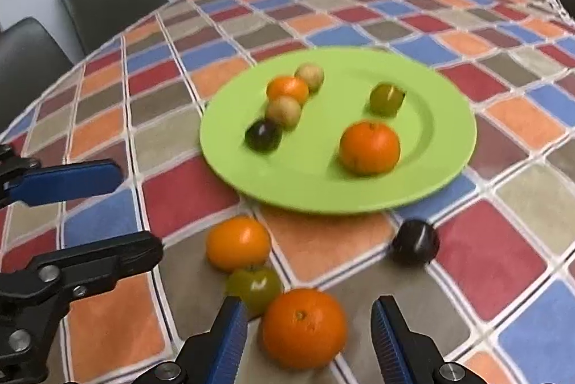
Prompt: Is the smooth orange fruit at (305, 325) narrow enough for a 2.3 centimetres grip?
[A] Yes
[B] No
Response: B

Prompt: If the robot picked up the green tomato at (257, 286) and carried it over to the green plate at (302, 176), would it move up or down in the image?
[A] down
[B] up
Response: B

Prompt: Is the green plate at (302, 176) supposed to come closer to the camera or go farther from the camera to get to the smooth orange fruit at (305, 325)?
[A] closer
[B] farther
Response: A

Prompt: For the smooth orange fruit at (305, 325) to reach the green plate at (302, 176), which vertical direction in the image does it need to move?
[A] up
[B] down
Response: A

